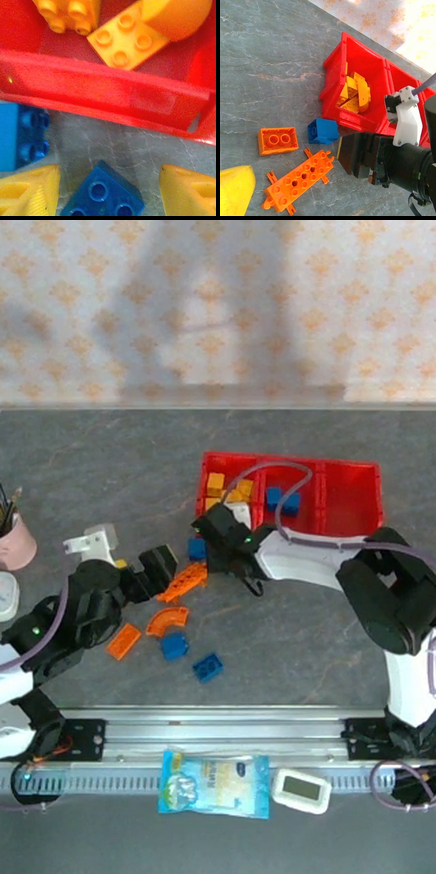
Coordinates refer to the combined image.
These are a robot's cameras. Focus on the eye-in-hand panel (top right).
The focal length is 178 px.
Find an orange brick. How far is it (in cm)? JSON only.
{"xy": [277, 140], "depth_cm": 23.6}
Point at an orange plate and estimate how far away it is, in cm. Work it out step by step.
Location: (299, 180)
Edge pixels: (263, 208), (329, 150)
Apparent size = √((329 - 263)² + (208 - 150)²) = 88 px
True size ≈ 11.8 cm
Distance from the camera = focal length × true size / apparent size = 178 × 11.8 / 88 = 23.9 cm
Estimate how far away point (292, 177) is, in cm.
22.9
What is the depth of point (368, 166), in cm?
21.8
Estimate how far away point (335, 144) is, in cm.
31.6
